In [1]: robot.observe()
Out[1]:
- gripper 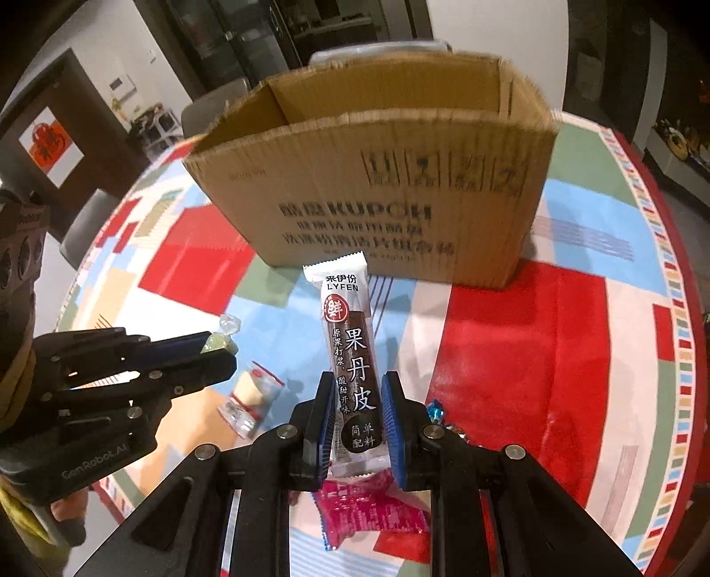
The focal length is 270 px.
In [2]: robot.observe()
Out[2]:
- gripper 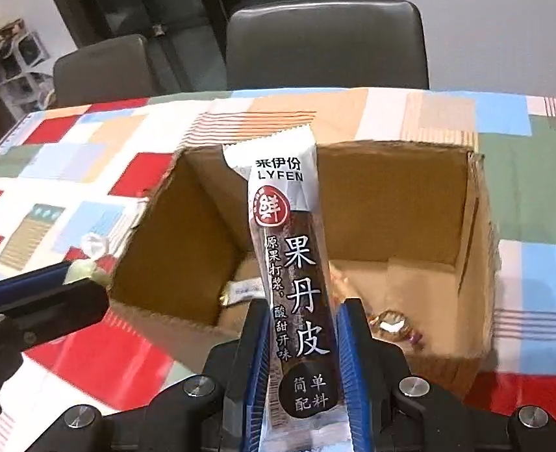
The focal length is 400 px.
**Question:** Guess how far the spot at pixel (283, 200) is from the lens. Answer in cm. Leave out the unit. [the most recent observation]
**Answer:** 12.7

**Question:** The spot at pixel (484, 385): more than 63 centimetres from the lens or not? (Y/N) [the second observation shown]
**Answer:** N

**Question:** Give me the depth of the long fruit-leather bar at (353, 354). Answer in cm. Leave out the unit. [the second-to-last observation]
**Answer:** 12.0

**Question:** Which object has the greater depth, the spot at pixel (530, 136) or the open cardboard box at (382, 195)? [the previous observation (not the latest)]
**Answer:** open cardboard box at (382, 195)

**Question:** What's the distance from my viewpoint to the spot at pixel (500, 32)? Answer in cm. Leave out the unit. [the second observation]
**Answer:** 106.0

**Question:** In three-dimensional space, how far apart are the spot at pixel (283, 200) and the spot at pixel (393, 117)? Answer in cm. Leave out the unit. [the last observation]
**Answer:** 44.4

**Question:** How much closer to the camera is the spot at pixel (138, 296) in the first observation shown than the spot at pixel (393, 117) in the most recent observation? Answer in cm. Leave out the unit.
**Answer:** 17.8

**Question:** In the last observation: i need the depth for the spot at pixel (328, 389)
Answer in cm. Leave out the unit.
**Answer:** 11.1

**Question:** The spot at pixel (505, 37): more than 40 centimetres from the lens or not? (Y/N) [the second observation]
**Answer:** Y

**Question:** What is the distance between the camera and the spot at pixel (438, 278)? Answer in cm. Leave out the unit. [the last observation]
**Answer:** 34.3

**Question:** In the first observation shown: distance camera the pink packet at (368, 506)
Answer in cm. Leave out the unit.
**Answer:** 14.0

